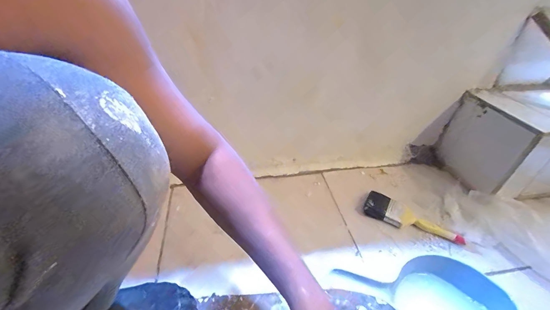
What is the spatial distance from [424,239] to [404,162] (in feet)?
0.977

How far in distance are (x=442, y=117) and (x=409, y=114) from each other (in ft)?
0.330

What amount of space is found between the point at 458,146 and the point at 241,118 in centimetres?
60.2

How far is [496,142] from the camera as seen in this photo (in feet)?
2.085

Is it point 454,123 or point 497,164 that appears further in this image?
point 454,123

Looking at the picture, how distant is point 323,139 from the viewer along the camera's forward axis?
755 millimetres

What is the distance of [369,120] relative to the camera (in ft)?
2.372

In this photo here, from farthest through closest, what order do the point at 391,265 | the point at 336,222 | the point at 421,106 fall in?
the point at 421,106, the point at 336,222, the point at 391,265

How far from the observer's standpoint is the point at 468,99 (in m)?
0.684

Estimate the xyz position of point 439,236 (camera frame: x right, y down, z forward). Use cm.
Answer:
(36.4, 18.0, 57.6)

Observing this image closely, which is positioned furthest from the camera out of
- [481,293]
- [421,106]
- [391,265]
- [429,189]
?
[421,106]

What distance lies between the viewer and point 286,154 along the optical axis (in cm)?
74.6

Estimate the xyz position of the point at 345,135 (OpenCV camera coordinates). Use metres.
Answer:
(0.200, -0.054, 0.738)

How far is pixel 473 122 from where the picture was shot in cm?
66.7

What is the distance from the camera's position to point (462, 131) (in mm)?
698

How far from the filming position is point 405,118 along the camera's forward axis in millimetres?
833

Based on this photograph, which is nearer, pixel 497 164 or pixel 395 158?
pixel 497 164

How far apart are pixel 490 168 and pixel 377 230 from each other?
1.148ft

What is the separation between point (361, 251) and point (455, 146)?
0.429 metres

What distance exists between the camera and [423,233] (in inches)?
23.08

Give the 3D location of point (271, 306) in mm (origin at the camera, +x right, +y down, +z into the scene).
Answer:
(-5, 260, 451)

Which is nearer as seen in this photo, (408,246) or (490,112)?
(408,246)

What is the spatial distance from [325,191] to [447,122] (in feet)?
1.308
